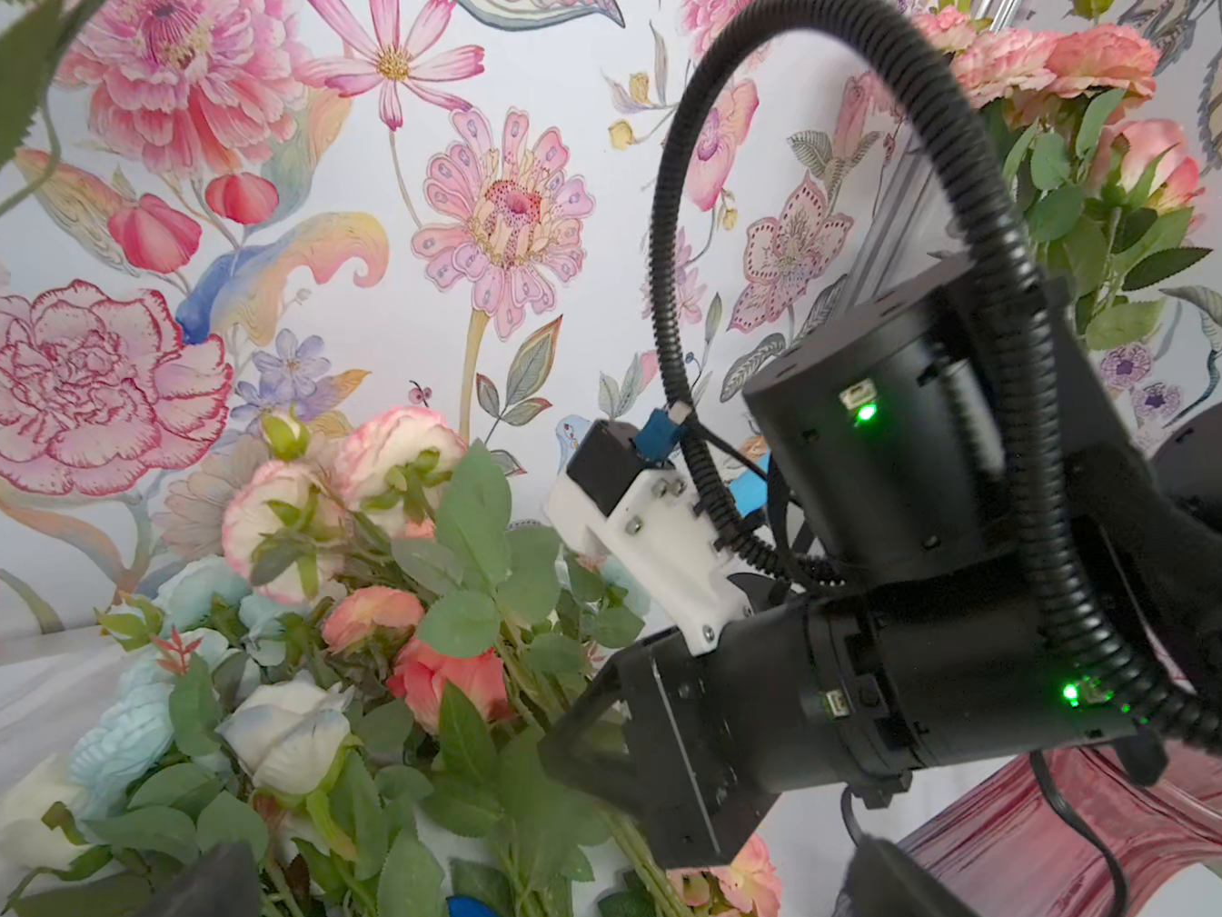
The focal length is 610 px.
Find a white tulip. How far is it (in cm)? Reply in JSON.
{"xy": [14, 834], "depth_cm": 27.9}
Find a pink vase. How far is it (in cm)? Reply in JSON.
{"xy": [1002, 850], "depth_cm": 28.9}
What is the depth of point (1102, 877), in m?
0.261
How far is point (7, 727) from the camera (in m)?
0.353
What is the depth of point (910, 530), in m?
0.142
